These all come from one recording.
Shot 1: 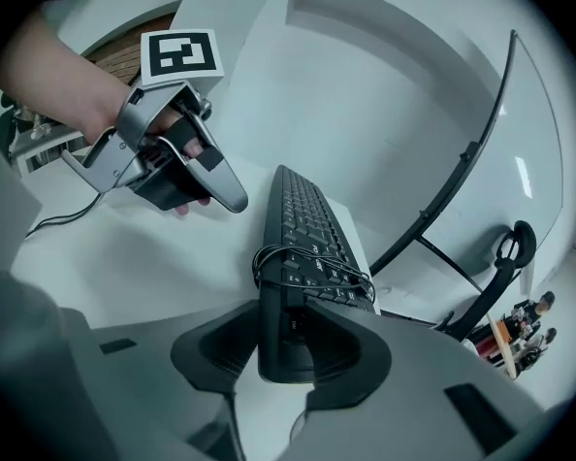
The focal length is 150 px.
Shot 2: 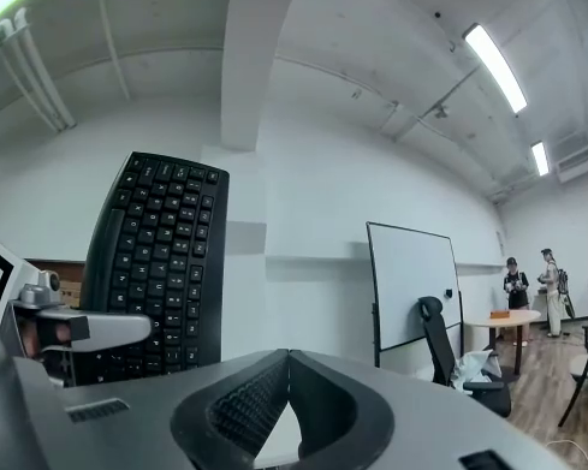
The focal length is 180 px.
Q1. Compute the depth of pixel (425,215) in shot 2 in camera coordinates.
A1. About 184.6 centimetres.

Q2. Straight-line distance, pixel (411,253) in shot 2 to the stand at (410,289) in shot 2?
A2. About 30.4 centimetres.

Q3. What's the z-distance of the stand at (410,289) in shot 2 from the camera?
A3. About 121.2 centimetres.

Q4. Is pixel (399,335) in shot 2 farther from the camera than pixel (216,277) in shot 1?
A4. Yes.

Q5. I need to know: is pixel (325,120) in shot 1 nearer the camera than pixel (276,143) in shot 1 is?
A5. Yes.

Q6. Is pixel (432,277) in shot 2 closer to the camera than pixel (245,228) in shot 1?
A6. No.

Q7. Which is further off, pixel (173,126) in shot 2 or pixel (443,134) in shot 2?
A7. Pixel (443,134) in shot 2.

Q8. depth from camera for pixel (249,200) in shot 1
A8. About 27.4 centimetres.

